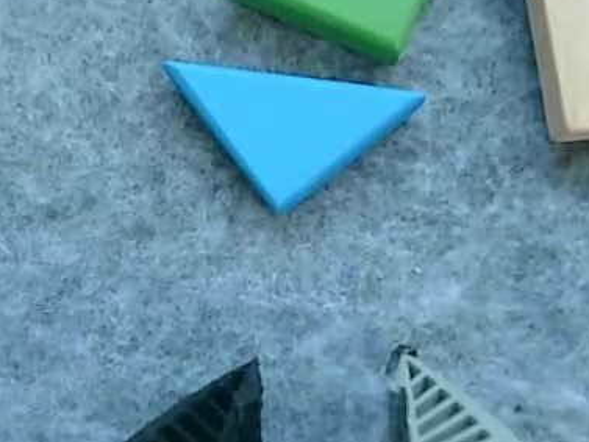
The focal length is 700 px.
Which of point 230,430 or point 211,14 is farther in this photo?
point 211,14

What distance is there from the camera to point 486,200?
0.425 ft

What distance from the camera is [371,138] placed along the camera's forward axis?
0.409 ft

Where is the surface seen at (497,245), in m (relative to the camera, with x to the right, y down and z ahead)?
(0.037, 0.005, 0.128)

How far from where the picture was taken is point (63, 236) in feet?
0.421

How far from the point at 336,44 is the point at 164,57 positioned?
0.104 ft

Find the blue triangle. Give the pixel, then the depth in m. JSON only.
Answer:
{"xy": [291, 127], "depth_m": 0.124}

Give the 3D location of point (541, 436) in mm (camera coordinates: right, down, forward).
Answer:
(44, 38, 123)

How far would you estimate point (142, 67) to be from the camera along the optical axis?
133 millimetres

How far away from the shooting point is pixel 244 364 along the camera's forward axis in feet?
0.394

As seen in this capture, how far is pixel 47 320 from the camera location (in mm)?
126

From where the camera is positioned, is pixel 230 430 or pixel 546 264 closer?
pixel 230 430

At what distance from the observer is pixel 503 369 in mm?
125

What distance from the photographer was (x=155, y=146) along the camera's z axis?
0.430 feet

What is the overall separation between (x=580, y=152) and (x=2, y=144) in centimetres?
10.6

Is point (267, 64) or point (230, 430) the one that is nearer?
point (230, 430)

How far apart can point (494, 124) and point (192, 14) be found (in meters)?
0.059
